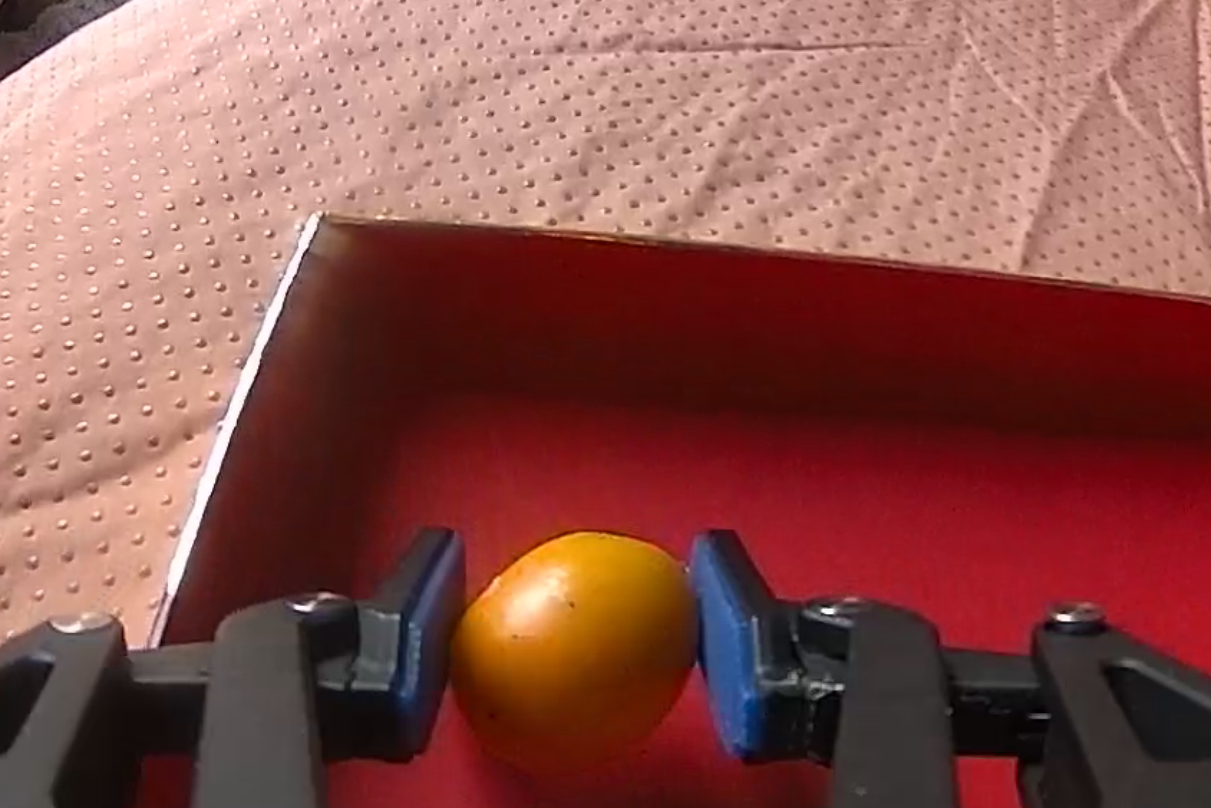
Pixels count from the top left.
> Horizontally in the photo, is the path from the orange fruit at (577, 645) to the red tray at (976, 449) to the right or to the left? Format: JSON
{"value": "right"}
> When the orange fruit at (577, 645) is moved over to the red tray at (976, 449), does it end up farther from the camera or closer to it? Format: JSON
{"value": "farther"}
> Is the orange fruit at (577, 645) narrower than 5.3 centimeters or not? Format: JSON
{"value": true}
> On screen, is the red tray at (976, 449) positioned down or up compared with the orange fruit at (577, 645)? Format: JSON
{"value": "up"}
